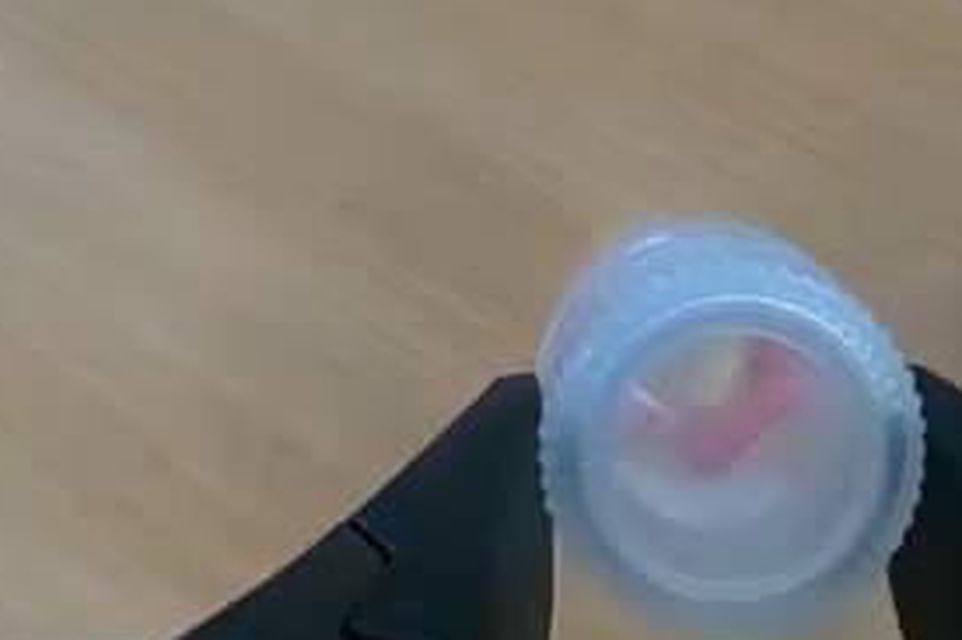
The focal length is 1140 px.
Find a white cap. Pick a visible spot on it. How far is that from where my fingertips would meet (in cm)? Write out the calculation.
Where the fingertips would meet: at (725, 420), depth ≈ 10.9 cm
White cap: at (736, 428), depth ≈ 9.6 cm
Forward = object depth − fingertip depth = 9.6 − 10.9 = -1.3 cm
Right of the fingertips ≈ 0.0 cm
Down from the fingertips ≈ -0.2 cm
Total distance = √(forward² + right² + down²) = √((-1.3)² + 0.0² + (-0.2)²) = 1.3 cm
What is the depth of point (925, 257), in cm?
17.7
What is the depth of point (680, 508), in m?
0.095
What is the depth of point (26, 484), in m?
0.169
